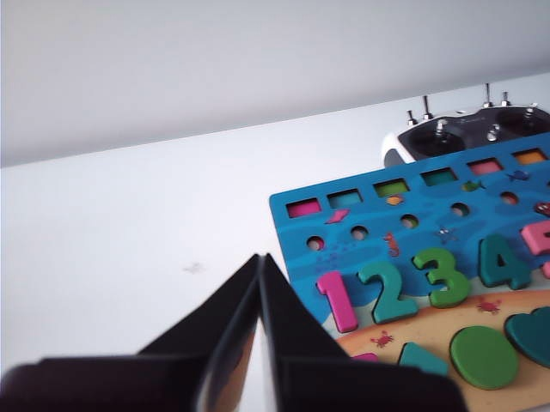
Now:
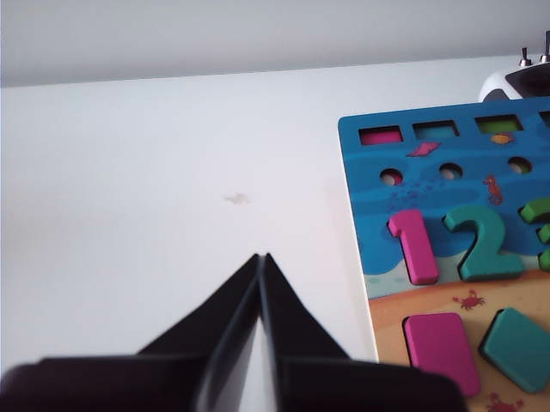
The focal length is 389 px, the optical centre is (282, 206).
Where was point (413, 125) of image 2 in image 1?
[327, 196]
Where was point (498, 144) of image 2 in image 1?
[392, 205]
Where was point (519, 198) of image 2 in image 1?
[411, 249]
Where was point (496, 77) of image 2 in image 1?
[390, 138]
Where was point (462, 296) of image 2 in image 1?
[377, 337]
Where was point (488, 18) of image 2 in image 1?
[385, 73]
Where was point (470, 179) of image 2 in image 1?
[374, 238]
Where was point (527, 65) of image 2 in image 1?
[414, 124]
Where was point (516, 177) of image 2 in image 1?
[407, 232]
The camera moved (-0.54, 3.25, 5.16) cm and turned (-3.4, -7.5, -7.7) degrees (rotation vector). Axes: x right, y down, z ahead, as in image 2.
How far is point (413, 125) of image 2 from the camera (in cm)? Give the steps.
Match in image 1: (327, 196)
Lens distortion: small
Without the rotation = (327, 196) rotated by (3.4, 7.5, 7.7) degrees = (382, 182)
Disparity in y = 182 - 125 = 57 px
Pixels from centre = 182 - 206 = -24 px
Depth = (focal length × move down - pixels from centre × move ahead) / disparity = (389 × 3.25 - (-24) × 5.16) / 57 = (1264.25 - (-123.84)) / 57 = 1388.09 / 57 = 24.4 cm
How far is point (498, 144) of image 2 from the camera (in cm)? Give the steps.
Match in image 1: (392, 205)
Lens distortion: small
Without the rotation = (392, 205) rotated by (3.4, 7.5, 7.7) degrees = (450, 200)
Disparity in y = 200 - 144 = 56 px
Pixels from centre = 200 - 206 = -6 px
Depth = (focal length × move down - pixels from centre × move ahead) / disparity = (389 × 3.25 - (-6) × 5.16) / 56 = (1264.25 - (-30.96)) / 56 = 1295.21 / 56 = 23.1 cm
